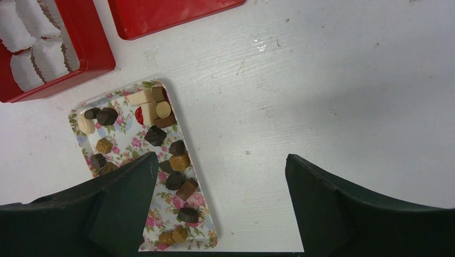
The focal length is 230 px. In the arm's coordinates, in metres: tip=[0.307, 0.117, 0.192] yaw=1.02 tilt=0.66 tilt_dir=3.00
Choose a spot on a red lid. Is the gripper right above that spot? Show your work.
Red lid: at (144, 17)
Going straight down, the gripper lands at: (263, 106)
Offset right in the picture ≈ -0.176 m
Offset up in the picture ≈ 0.123 m
Picture right, in the arm's axes = (cos(yaw), sin(yaw)) = (cos(1.02), sin(1.02)) = (0.523, 0.852)
Picture up, in the arm's axes = (-sin(yaw), cos(yaw)) = (-0.852, 0.523)
Move = offset right × picture right + offset up × picture up = -0.176 × (0.523, 0.852) + 0.123 × (-0.852, 0.523) = (-0.197, -0.086) m
New position = tip + move = (0.307, 0.117) + (-0.197, -0.086) = (0.110, 0.031) m
Distance to move = √((-0.197)² + (-0.086)²) = 0.215 m
Lined up (within 0.02 m)? 0.215 ≥ 0.02, so no
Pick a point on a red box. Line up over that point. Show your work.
Red box: at (78, 10)
Going straight down, the gripper lands at: (263, 106)
Offset right in the picture ≈ -0.256 m
Offset up in the picture ≈ 0.129 m
Picture right, in the arm's axes = (cos(yaw), sin(yaw)) = (cos(1.02), sin(1.02)) = (0.523, 0.852)
Picture up, in the arm's axes = (-sin(yaw), cos(yaw)) = (-0.852, 0.523)
Move = offset right × picture right + offset up × picture up = -0.256 × (0.523, 0.852) + 0.129 × (-0.852, 0.523) = (-0.244, -0.151) m
New position = tip + move = (0.307, 0.117) + (-0.244, -0.151) = (0.063, -0.034) m
Distance to move = √((-0.244)² + (-0.151)²) = 0.287 m
Already lined up (within 0.02 m)? 0.287 ≥ 0.02, so no
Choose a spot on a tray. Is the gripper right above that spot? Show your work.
Tray: at (125, 133)
Going straight down, the gripper lands at: (263, 106)
Offset right in the picture ≈ -0.232 m
Offset up in the picture ≈ -0.057 m
Picture right, in the arm's axes = (cos(yaw), sin(yaw)) = (cos(1.02), sin(1.02)) = (0.523, 0.852)
Picture up, in the arm's axes = (-sin(yaw), cos(yaw)) = (-0.852, 0.523)
Move = offset right × picture right + offset up × picture up = -0.232 × (0.523, 0.852) + (-0.057) × (-0.852, 0.523) = (-0.073, -0.227) m
New position = tip + move = (0.307, 0.117) + (-0.073, -0.227) = (0.234, -0.110) m
Distance to move = √((-0.073)² + (-0.227)²) = 0.238 m
Lined up (within 0.02 m)? 0.238 ≥ 0.02, so no
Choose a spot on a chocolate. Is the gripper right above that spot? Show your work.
Chocolate: at (106, 115)
Going straight down, the gripper lands at: (263, 106)
Offset right in the picture ≈ -0.257 m
Offset up in the picture ≈ -0.025 m
Picture right, in the arm's axes = (cos(yaw), sin(yaw)) = (cos(1.02), sin(1.02)) = (0.523, 0.852)
Picture up, in the arm's axes = (-sin(yaw), cos(yaw)) = (-0.852, 0.523)
Move = offset right × picture right + offset up × picture up = -0.257 × (0.523, 0.852) + (-0.025) × (-0.852, 0.523) = (-0.113, -0.232) m
New position = tip + move = (0.307, 0.117) + (-0.113, -0.232) = (0.194, -0.115) m
Distance to move = √((-0.113)² + (-0.232)²) = 0.258 m
Lined up (within 0.02 m)? 0.258 ≥ 0.02, so no
